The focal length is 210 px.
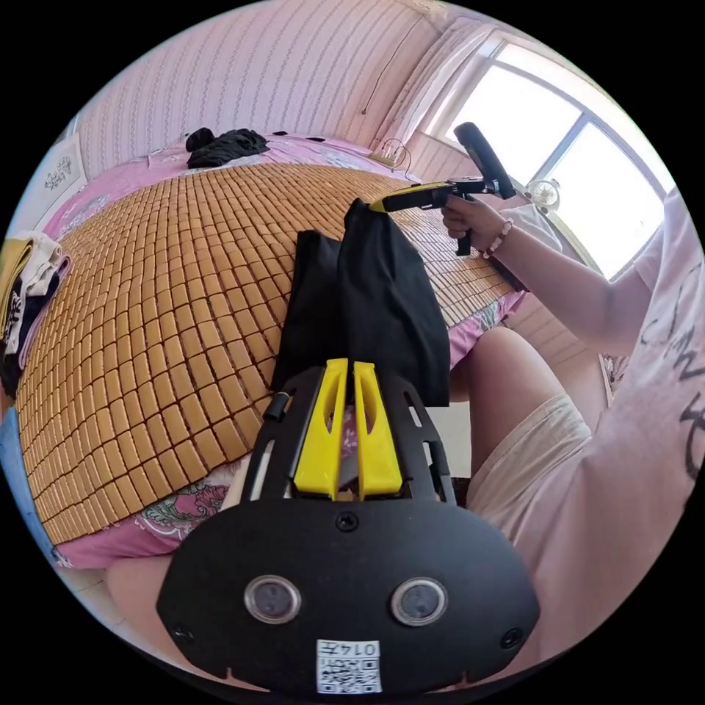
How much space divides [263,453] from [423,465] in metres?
0.06

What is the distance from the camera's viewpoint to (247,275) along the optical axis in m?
0.26

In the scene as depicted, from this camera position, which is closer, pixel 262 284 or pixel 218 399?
pixel 218 399

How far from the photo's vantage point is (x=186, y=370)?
7.01 inches

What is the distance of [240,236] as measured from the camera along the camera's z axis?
288mm

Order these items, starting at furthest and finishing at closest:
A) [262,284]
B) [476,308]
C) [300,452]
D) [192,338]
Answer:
1. [476,308]
2. [262,284]
3. [192,338]
4. [300,452]

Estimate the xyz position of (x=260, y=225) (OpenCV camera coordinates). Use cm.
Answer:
(-17.9, -25.5, 31.6)

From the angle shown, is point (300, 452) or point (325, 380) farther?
point (325, 380)

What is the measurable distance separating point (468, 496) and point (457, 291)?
405 mm

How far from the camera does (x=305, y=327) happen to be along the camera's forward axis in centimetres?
24.4

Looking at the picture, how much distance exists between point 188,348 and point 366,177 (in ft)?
3.02

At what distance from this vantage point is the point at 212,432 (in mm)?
164

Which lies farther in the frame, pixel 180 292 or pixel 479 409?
pixel 479 409

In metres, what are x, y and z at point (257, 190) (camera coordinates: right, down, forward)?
(-0.245, -0.425, 0.377)

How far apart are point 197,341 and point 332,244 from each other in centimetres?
26.6

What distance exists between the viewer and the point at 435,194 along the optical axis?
0.765 ft

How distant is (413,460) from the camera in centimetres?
6.7

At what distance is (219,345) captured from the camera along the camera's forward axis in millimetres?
205

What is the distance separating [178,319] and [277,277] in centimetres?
14.7

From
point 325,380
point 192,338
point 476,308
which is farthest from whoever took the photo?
point 476,308

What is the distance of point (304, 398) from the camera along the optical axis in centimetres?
9.1

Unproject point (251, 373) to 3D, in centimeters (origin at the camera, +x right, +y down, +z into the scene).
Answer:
(-11.1, 1.4, 20.6)

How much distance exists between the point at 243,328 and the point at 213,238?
209mm
